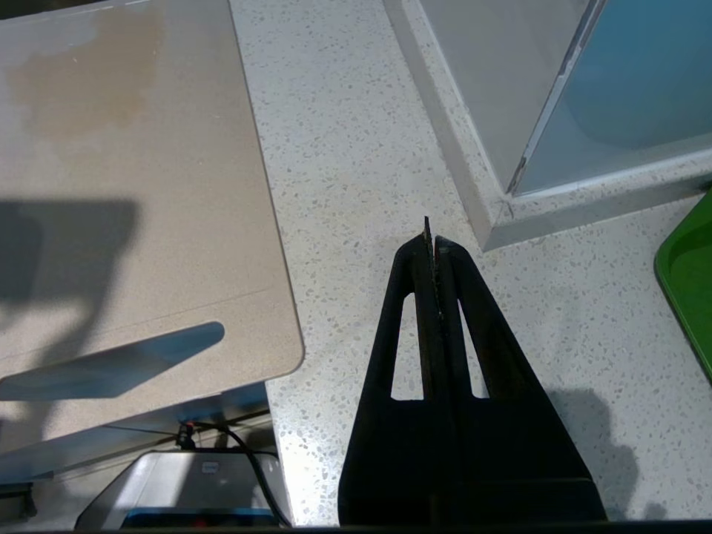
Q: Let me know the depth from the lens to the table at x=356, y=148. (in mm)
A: 357
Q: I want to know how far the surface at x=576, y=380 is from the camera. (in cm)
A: 29.1
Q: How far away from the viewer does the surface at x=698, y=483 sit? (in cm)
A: 26.5
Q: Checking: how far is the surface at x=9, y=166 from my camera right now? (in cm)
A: 35.8
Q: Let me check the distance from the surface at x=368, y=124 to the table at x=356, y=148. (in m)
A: 0.022
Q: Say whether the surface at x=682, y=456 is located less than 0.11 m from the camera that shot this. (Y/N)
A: N
